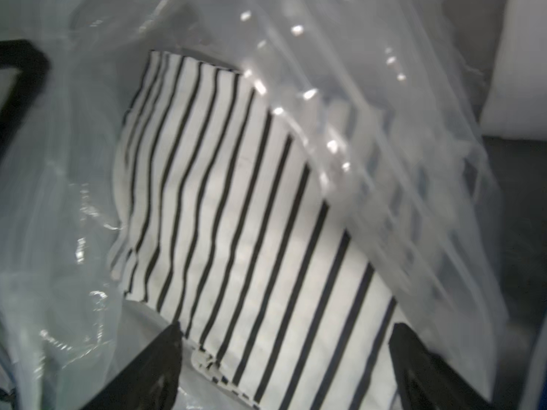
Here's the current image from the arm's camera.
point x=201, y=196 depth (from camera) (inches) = 7
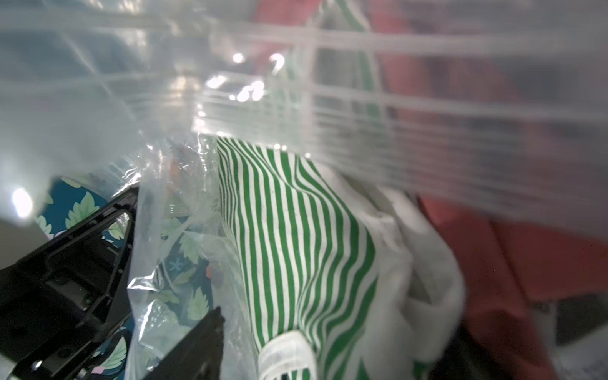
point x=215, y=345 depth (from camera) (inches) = 4
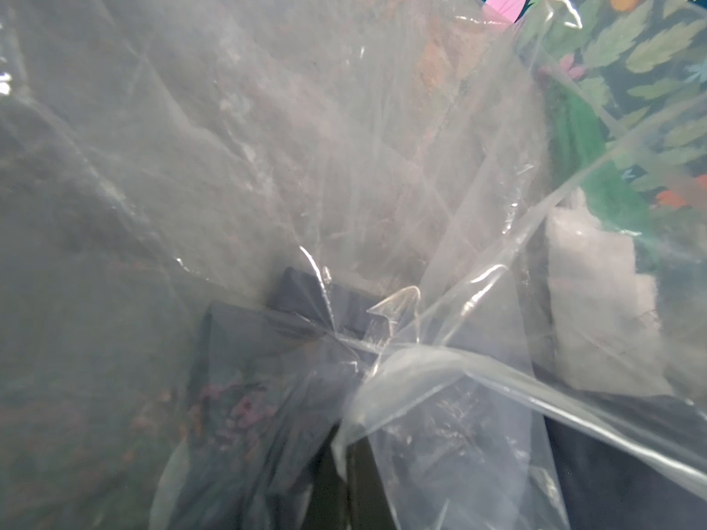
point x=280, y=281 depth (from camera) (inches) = 5
